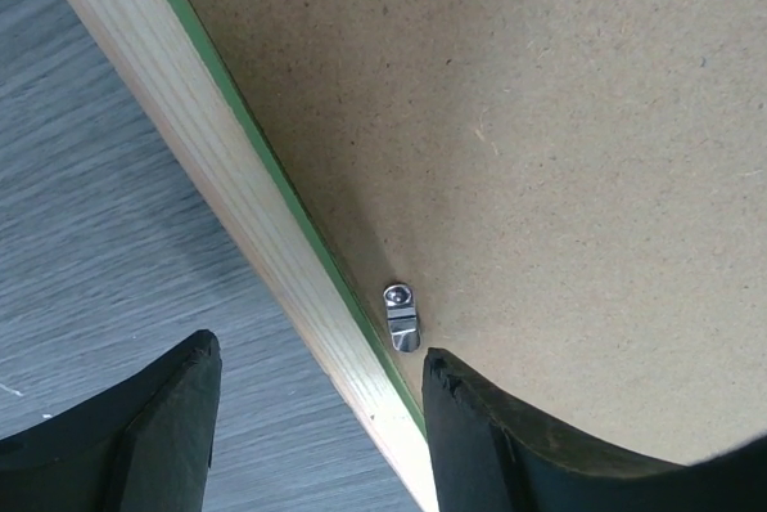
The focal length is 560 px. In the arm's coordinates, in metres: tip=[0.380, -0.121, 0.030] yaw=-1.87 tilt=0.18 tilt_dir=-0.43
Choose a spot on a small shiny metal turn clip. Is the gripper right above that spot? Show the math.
Small shiny metal turn clip: pixel (404, 329)
Spot straight below the gripper: (321, 353)
Error right in the image ≈ 0.023 m
Error up in the image ≈ 0.005 m
Image right, in the arm's axes = (cos(yaw), sin(yaw)) = (cos(-1.87), sin(-1.87)) = (-0.295, -0.956)
Image up, in the arm's axes = (-sin(yaw), cos(yaw)) = (0.956, -0.295)
Move = error right × image right + error up × image up = 0.023 × (-0.295, -0.956) + 0.005 × (0.956, -0.295) = (-0.002, -0.023) m
Target = tip + move = (0.380, -0.121) + (-0.002, -0.023) = (0.378, -0.144) m
Length of the move = √((-0.002)² + (-0.023)²) = 0.023 m
Lined up (within 0.02 m)? 0.023 ≥ 0.02, so no
